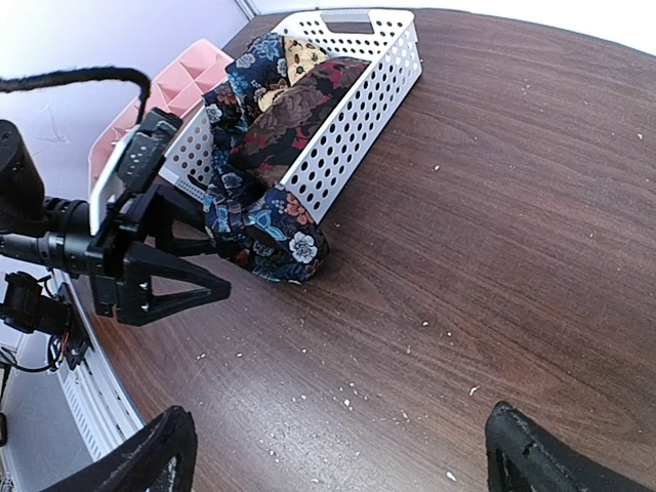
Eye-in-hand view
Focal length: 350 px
Prompt: Does moving the gripper forward 40 cm result in the fingertips stopping short of the patterned fabric at (279, 135)? Reply YES or NO.
Response: NO

Prompt: Relative to the gripper, is the patterned fabric at (279, 135) positioned on the left or the right in this image?
Response: left

Prompt: Is the white perforated basket at (326, 163) situated farther than 20 cm from the tips of the gripper's fingers, straight-line? Reply YES or NO.
Response: YES

